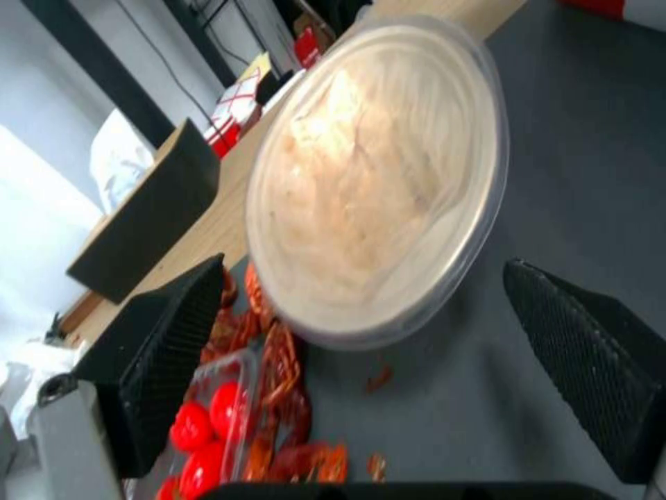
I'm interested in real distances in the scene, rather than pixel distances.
The direct distance between point (x=132, y=314) and point (x=152, y=271) works out to 480 millimeters.
With point (x=383, y=314) set to zero depth, point (x=479, y=353) sits at 37 millimeters.
Relative to the camera, point (x=390, y=22) sits at a depth of 233 millimeters.
Looking at point (x=152, y=271) and point (x=132, y=314), the one further back is point (x=152, y=271).
Between point (x=524, y=217) and point (x=578, y=394), the greater distance from the camera belongs to point (x=524, y=217).
